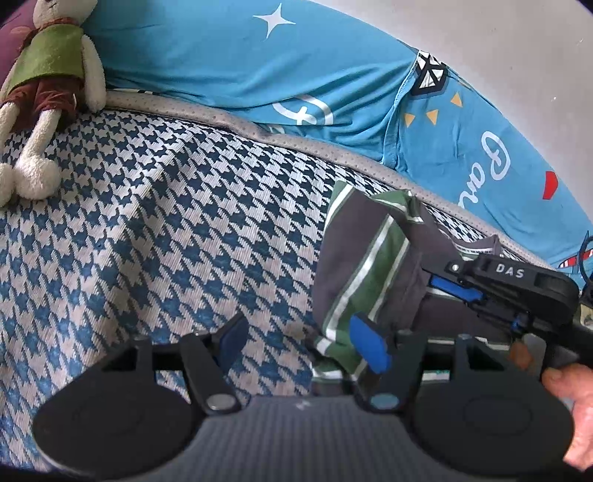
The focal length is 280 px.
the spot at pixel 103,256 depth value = 150 millimeters.
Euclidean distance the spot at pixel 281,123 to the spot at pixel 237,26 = 137 millimeters.
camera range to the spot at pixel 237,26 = 229 millimeters.
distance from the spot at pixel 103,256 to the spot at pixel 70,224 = 55 millimeters.
